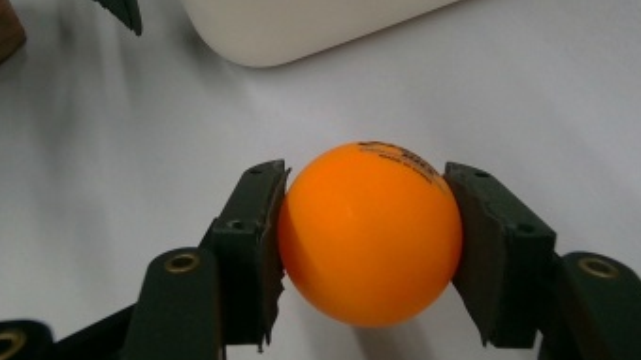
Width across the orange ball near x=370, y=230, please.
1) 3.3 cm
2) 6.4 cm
1) 3.3 cm
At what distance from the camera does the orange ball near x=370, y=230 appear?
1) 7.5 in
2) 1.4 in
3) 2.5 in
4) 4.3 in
3) 2.5 in
